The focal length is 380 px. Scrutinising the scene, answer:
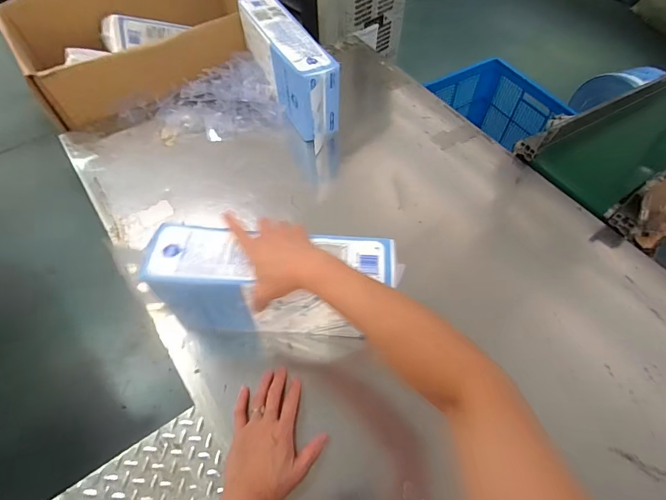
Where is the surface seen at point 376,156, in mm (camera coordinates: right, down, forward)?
(180, -375, 1495)

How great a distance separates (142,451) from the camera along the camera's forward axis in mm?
831

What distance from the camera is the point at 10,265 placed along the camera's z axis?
1503 mm

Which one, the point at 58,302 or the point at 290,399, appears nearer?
the point at 290,399

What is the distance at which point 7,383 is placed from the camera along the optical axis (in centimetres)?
141.4

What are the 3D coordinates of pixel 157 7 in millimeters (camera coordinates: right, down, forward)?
(-485, -676, 1093)

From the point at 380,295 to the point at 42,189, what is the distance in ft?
5.659

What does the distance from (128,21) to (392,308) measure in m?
1.006

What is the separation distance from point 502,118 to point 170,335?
1545 millimetres

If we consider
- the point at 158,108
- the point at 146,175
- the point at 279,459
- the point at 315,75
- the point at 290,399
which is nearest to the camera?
the point at 279,459

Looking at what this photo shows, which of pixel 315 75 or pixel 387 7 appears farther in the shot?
pixel 387 7

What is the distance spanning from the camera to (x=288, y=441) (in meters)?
0.498

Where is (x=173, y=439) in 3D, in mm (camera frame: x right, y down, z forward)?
(-340, 410, 840)

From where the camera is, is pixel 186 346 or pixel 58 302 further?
pixel 58 302

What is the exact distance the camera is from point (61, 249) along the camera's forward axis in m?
1.540

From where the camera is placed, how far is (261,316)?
55.9 centimetres

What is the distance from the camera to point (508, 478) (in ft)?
0.934

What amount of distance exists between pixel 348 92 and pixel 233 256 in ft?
3.427

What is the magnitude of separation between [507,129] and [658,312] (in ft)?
3.699

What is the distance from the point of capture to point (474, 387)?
1.067ft

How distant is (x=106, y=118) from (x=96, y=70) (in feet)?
0.319

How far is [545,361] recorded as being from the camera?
695 millimetres

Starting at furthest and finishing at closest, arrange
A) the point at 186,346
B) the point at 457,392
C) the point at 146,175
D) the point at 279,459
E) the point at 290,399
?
the point at 146,175, the point at 186,346, the point at 290,399, the point at 279,459, the point at 457,392
